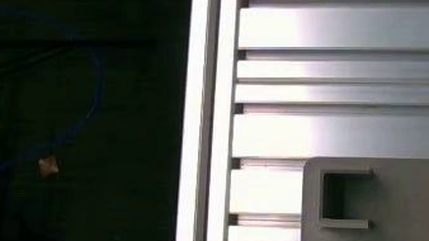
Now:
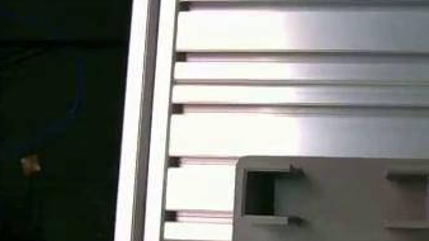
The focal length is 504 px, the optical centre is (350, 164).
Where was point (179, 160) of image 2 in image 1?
[240, 161]
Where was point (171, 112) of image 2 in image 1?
[234, 112]
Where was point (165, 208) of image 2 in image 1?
[229, 211]
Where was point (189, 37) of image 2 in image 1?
[251, 35]
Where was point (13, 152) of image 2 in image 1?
[31, 154]
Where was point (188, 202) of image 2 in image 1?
[251, 205]
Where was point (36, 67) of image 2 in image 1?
[54, 68]
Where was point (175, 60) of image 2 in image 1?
[237, 58]
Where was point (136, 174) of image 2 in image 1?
[198, 176]
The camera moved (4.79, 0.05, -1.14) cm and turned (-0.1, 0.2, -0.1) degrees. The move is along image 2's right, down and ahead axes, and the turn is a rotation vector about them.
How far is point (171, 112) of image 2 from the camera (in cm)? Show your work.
Match in image 1: (234, 112)
Lens distortion: small
Corrected for the turn = (234, 112) rotated by (0.1, -0.2, 0.1) degrees = (232, 111)
Shift in x = 232 - 171 = 61 px
Pixels from centre = 232 - 350 = -118 px
Depth = (focal length × move right - pixels from centre × move ahead) / shift = (504 × 4.79 - (-118) × (-1.14)) / 61 = (2414.16 - 134.52) / 61 = 2279.64 / 61 = 37.4 cm
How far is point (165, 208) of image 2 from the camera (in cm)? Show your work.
Match in image 1: (229, 211)
Lens distortion: small
Corrected for the turn = (229, 211) rotated by (0.1, -0.2, 0.1) degrees = (227, 210)
Shift in x = 227 - 165 = 62 px
Pixels from centre = 227 - 350 = -123 px
Depth = (focal length × move right - pixels from centre × move ahead) / shift = (504 × 4.79 - (-123) × (-1.14)) / 62 = (2414.16 - 140.22) / 62 = 2273.94 / 62 = 36.7 cm
